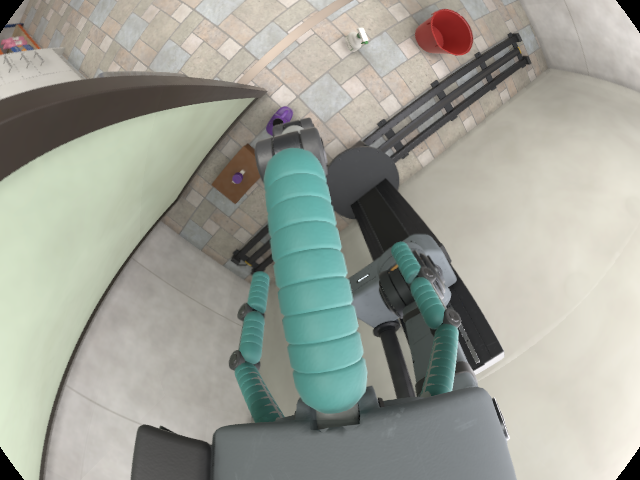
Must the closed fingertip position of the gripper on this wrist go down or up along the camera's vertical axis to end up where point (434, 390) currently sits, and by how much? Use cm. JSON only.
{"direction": "down", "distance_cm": 7.8}

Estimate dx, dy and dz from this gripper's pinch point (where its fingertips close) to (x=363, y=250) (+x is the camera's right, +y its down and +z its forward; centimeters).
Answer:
(26.3, 7.2, 120.0)

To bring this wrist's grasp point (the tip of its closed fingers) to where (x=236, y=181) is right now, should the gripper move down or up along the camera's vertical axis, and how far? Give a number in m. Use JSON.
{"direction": "up", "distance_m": 0.327}

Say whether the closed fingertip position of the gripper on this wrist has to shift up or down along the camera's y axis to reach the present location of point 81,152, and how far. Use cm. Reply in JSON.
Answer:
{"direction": "up", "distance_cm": 9.1}

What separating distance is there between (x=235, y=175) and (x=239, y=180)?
1.49 inches

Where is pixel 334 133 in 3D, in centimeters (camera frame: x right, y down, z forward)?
(8.6, -63.4, 126.6)

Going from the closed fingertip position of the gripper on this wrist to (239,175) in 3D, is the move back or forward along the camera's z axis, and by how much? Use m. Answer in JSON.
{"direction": "forward", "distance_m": 1.033}

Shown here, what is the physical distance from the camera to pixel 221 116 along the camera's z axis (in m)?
0.734

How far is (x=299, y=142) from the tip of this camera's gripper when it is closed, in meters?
0.122

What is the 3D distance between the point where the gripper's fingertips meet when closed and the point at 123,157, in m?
0.360

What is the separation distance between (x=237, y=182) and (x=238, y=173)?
0.172 feet

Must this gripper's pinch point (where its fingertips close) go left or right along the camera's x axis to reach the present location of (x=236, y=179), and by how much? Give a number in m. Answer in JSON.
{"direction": "left", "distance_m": 0.477}

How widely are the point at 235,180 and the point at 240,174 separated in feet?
0.147

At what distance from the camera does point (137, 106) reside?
182 mm

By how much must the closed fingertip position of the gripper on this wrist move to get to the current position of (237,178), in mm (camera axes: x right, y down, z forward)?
(-470, -341, 1042)

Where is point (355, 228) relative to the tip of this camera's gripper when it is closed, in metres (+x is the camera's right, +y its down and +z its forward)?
(0.244, -0.071, 1.396)

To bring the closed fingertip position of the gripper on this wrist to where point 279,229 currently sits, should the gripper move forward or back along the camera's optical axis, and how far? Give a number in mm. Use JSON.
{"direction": "back", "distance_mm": 128}

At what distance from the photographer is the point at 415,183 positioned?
4.556ft

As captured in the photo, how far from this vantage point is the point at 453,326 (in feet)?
0.389

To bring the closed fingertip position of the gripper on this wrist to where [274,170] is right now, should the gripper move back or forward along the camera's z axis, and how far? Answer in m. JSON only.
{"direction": "back", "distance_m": 0.125}
